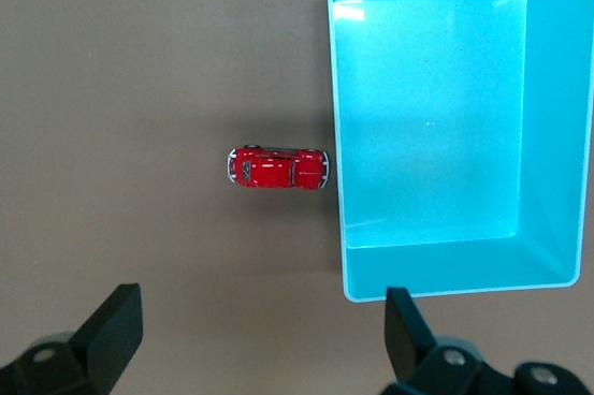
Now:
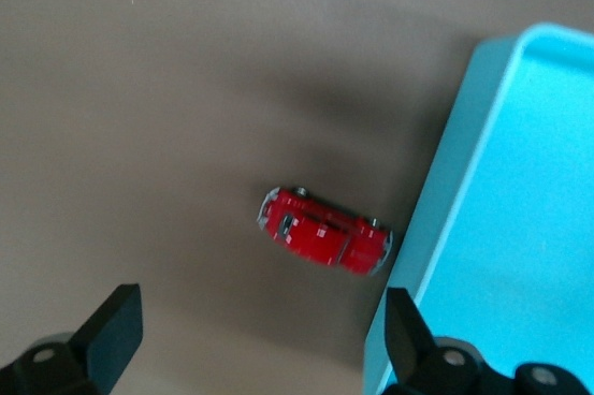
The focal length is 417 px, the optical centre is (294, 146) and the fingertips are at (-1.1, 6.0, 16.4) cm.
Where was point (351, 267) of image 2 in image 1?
[305, 186]
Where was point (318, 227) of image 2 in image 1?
[267, 161]
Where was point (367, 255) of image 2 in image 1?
[313, 173]
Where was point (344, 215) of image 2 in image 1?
[287, 151]
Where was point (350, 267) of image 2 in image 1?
[304, 187]
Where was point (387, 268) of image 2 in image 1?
[334, 183]
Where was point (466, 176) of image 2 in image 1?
[334, 94]
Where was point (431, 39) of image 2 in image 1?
[298, 9]
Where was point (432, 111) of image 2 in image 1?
[318, 57]
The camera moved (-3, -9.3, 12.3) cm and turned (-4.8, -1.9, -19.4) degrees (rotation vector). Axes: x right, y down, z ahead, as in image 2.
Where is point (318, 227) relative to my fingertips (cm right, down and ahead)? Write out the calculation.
Match in image 1: (267, 161)
Lens distortion: small
Without the rotation = (267, 161) rotated by (4.8, 1.9, 19.4) degrees = (283, 119)
Disparity in y = 119 - 227 = -108 px
Pixels from centre = 119 - 146 = -27 px
Depth = (focal length · move down - pixels from centre · move ahead) / disparity = (417 · (-9.3) - (-27) · 12.3) / (-108) = (-3878.1 - (-332.1)) / (-108) = -3546 / (-108) = 32.8 cm
Right of the camera = (x - centre x) · depth / focal length = (318 - 294) · 32.8 / 417 = 1.9 cm
Down from the camera = (y - centre y) · depth / focal length = (227 - 146) · 32.8 / 417 = 6.4 cm
Offset = (right, down, depth) - fingertips = (1.9, 6.4, 32.8) - (-1.1, 6.0, 16.4) = (3.0, 0.4, 16.4) cm
Between the fingers? no
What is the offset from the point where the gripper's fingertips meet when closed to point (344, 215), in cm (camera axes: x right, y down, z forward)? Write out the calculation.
Match in image 1: (287, 151)
Lens distortion: small
Without the rotation = (287, 151) rotated by (4.8, 1.9, 19.4) degrees = (305, 116)
Disparity in y = 116 - 215 = -99 px
Pixels from centre = 116 - 146 = -30 px
Depth = (focal length · move down - pixels from centre · move ahead) / disparity = (417 · (-9.3) - (-30) · 12.3) / (-99) = (-3878.1 - (-369)) / (-99) = -3509.1 / (-99) = 35.4 cm
Right of the camera = (x - centre x) · depth / focal length = (344 - 294) · 35.4 / 417 = 4.2 cm
Down from the camera = (y - centre y) · depth / focal length = (215 - 146) · 35.4 / 417 = 5.9 cm
Offset = (right, down, depth) - fingertips = (4.2, 5.9, 35.4) - (-1.1, 6.0, 16.4) = (5.3, -0.1, 19.0) cm
Between the fingers? no
